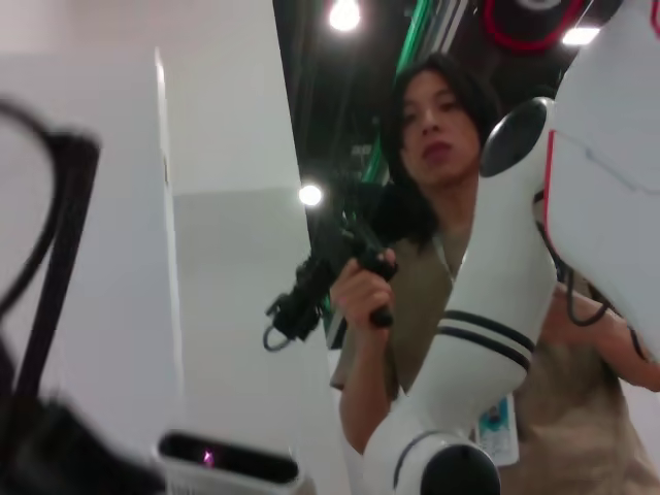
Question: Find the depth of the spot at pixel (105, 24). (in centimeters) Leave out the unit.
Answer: 208.0

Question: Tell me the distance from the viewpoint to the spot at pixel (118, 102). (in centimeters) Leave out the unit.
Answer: 86.9

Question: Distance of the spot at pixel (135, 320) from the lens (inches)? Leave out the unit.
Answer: 28.6

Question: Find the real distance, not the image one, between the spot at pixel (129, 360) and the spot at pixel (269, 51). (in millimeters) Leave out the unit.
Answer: 1644

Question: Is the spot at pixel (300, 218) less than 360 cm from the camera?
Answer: yes

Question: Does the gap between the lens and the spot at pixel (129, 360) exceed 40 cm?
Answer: yes

